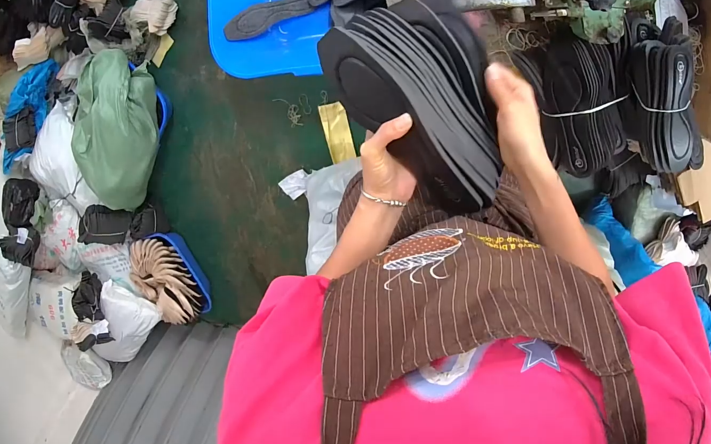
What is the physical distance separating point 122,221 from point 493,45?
1.950m

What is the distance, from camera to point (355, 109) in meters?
0.314

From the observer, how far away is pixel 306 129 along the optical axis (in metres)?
1.369

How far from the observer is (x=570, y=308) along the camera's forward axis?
0.194 metres

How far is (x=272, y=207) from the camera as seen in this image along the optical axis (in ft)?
5.236

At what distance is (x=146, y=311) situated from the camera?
1.712m

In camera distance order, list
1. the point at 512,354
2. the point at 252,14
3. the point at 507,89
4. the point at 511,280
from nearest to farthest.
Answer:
the point at 512,354
the point at 511,280
the point at 507,89
the point at 252,14

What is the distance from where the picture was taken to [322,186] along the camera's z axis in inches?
51.70

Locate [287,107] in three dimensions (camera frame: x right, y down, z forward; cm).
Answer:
(-29.8, -48.5, 131.7)

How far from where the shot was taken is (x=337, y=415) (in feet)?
0.599

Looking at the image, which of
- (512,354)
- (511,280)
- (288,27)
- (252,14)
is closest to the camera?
(512,354)

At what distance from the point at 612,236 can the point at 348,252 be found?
118.9 centimetres

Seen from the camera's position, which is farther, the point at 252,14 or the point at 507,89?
the point at 252,14

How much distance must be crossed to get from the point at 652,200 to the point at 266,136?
1786mm

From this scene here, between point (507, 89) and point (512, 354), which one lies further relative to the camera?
point (507, 89)

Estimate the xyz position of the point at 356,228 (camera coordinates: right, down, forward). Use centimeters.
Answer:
(0.1, 0.7, 36.3)

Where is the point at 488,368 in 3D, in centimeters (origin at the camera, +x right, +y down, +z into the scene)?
(8.7, 10.0, 19.1)

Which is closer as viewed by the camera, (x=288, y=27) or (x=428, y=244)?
(x=428, y=244)

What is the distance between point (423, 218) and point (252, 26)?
2.135 feet

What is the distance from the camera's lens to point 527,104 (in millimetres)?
279

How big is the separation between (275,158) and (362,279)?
128.3cm

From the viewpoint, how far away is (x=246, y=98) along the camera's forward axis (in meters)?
1.349

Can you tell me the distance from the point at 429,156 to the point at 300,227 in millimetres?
1369
